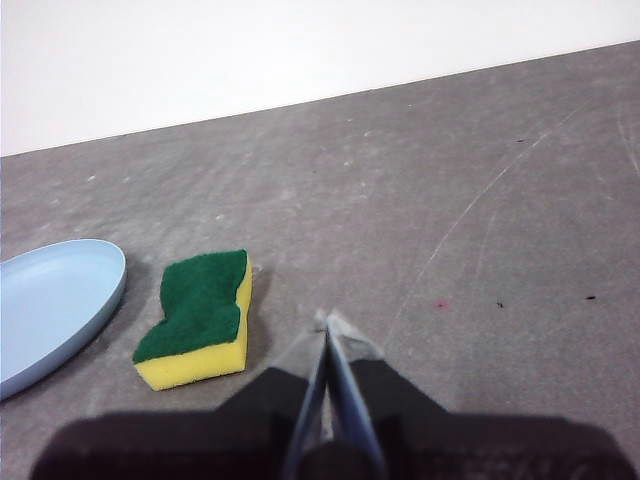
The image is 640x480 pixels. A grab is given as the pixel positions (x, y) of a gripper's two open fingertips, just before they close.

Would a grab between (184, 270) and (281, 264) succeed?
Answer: No

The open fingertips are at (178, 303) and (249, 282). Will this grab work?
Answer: No

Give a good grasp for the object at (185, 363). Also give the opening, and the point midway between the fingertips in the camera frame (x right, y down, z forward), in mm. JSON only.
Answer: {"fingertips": [[159, 315], [263, 320]], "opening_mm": 90, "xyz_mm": [-87, 58, 331]}

